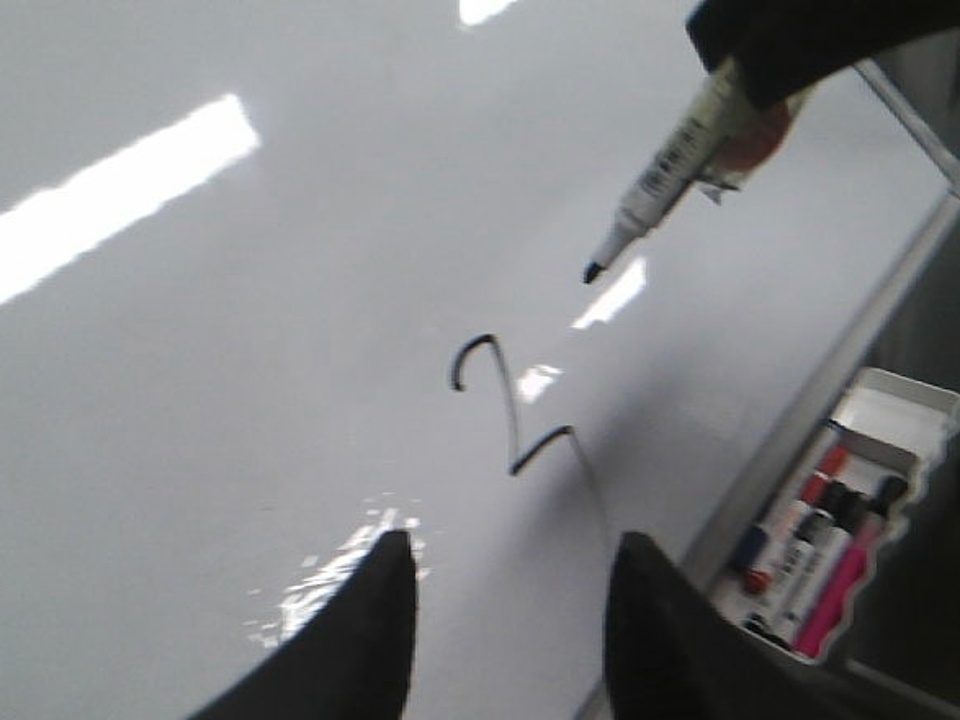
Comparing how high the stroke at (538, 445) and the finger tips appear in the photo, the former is higher.
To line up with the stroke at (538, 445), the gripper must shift right.
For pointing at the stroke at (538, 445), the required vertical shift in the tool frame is down.
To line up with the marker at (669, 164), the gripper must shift right.
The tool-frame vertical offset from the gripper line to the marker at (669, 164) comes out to 4 cm up.
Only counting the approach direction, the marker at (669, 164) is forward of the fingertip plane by 13 cm.
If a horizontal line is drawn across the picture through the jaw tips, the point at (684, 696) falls below it.
